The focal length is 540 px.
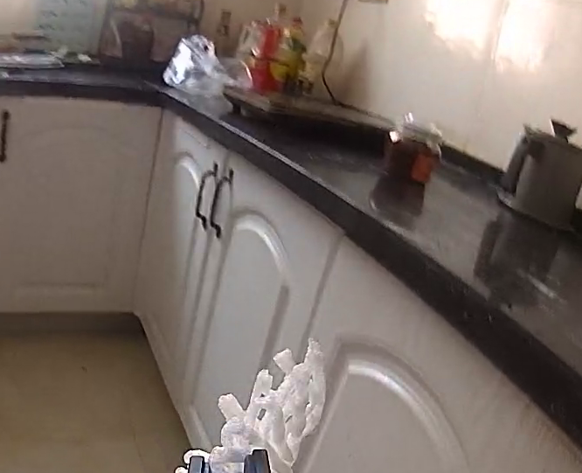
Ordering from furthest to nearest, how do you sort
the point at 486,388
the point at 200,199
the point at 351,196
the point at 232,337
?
the point at 200,199
the point at 232,337
the point at 351,196
the point at 486,388

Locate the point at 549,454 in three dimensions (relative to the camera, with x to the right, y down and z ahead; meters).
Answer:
(0.197, 0.148, 0.342)

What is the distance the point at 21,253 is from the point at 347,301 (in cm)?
100.8

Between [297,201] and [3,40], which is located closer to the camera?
[297,201]

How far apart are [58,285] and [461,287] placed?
3.958 feet

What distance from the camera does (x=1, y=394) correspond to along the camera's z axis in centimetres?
114.0

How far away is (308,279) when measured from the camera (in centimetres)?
67.5

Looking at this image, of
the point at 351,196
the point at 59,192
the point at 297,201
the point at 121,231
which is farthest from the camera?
the point at 121,231

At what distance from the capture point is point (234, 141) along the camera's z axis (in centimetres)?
83.9

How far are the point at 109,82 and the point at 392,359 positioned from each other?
3.407ft

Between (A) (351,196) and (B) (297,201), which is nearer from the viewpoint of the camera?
(A) (351,196)

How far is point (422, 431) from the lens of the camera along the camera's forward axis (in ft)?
1.534

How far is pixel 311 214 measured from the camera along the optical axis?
68.6cm

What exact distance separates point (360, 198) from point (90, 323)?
110.4 cm

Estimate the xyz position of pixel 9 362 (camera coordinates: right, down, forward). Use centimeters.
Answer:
(-74.6, 31.3, 126.0)

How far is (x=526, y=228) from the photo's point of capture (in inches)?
28.97

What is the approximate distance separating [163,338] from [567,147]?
3.156 ft

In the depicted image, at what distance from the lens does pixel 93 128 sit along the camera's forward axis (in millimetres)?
1233

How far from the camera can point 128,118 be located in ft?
4.142

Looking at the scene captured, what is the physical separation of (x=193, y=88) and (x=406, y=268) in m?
0.987

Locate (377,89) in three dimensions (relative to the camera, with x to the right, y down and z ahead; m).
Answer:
(0.251, -0.427, 1.503)

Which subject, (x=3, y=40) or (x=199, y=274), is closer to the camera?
(x=199, y=274)

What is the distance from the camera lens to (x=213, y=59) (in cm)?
136.2
